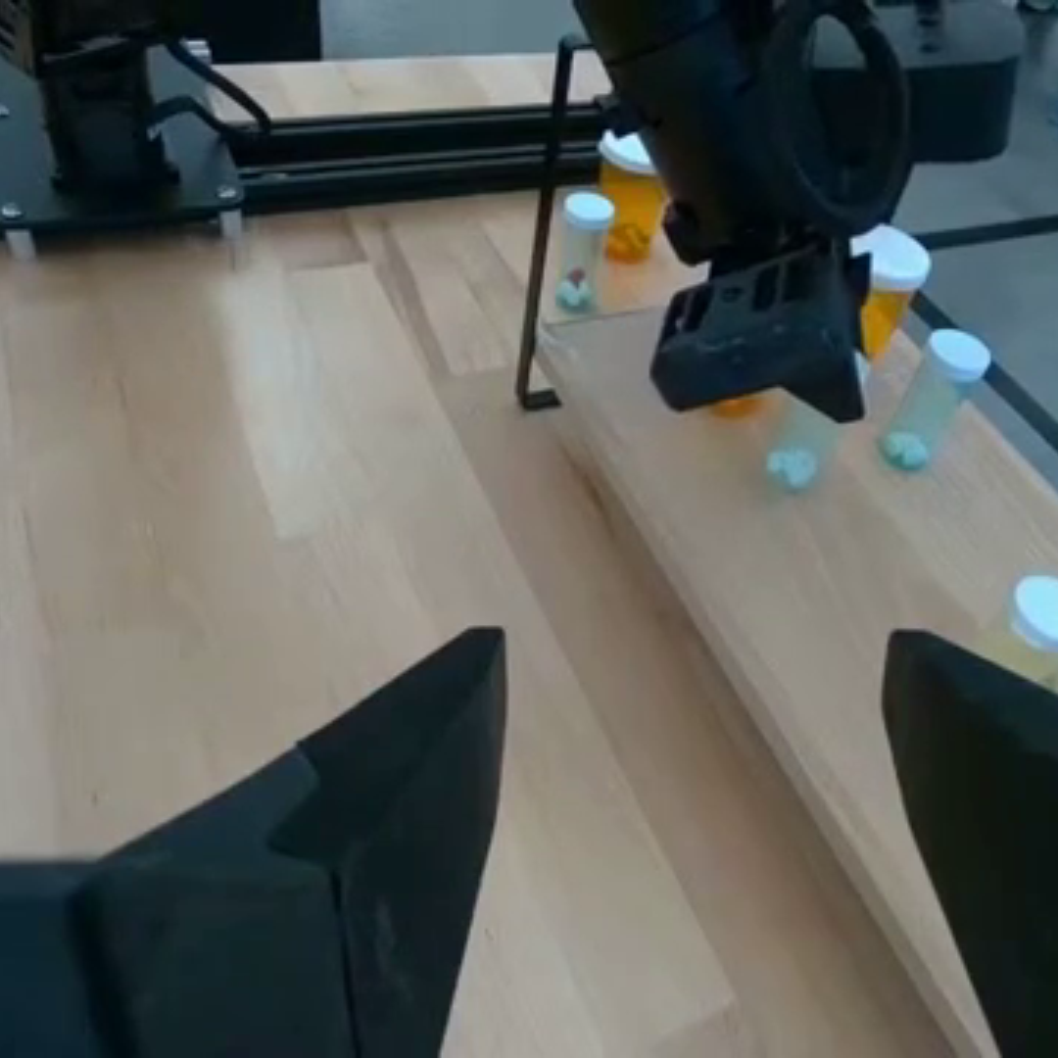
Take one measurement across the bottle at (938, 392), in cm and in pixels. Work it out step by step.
Physical size: about 6.6 cm
Opposite edges: (900, 469), (967, 335)
Apparent size = sqrt((967 - 900)^2 + (469 - 335)^2) = 150 px
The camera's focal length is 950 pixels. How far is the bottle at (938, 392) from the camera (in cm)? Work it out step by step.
Distance = focal length * physical size / apparent size = 950 * 6.6 / 150 = 41.8 cm
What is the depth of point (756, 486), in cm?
41.2
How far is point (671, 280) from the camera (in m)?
0.587
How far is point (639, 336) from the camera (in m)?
0.469
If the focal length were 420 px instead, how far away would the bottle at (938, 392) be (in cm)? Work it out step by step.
Distance = focal length * physical size / apparent size = 420 * 6.6 / 150 = 18.5 cm
